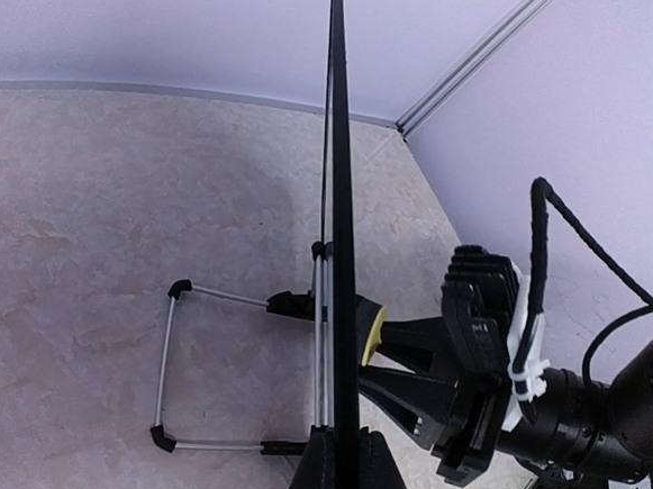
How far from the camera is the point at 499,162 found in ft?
2.381

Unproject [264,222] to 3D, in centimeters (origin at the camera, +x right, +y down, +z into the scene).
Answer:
(-7.4, -2.7, 47.4)

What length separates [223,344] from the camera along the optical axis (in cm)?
36.5

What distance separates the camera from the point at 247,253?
0.437 metres

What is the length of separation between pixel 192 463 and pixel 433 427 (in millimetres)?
215

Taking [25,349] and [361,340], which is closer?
[361,340]

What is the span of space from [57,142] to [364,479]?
45.0 centimetres

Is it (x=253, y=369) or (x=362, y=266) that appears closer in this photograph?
(x=253, y=369)

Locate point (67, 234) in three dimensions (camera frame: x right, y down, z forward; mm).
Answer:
(-247, -11, 324)

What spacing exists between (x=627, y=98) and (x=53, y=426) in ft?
2.863

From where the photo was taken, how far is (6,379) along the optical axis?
0.231 metres

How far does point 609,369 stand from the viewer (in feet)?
1.880

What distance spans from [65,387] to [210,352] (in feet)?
0.458

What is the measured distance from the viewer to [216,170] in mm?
473

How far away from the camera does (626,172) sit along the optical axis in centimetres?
53.2

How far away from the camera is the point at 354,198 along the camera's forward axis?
1.970ft

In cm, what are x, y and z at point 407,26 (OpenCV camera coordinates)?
(13.5, -37.3, 59.9)

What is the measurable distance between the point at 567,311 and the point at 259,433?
59.5 cm

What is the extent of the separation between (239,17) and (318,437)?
0.535m

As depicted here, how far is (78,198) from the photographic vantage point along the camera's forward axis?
0.348m

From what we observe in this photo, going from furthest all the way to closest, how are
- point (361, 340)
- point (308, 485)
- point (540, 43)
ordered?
point (540, 43) → point (361, 340) → point (308, 485)

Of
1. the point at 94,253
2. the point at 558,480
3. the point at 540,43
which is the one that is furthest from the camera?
the point at 540,43

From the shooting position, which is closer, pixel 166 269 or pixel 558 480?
pixel 166 269
